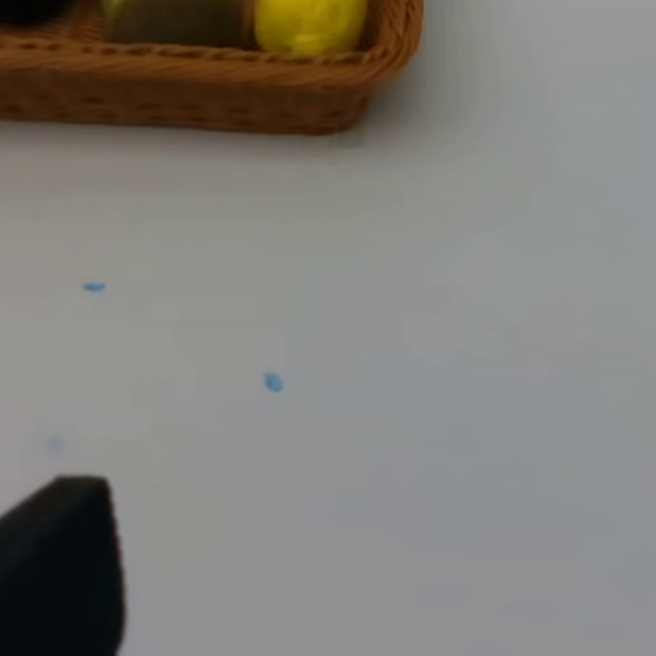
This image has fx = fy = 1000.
The tan basket at (190, 90) is on the left or the right of the end effector?
left
What forward advance puts the fingertips level with the tan basket at (190, 90) (cm)?
40.0 cm
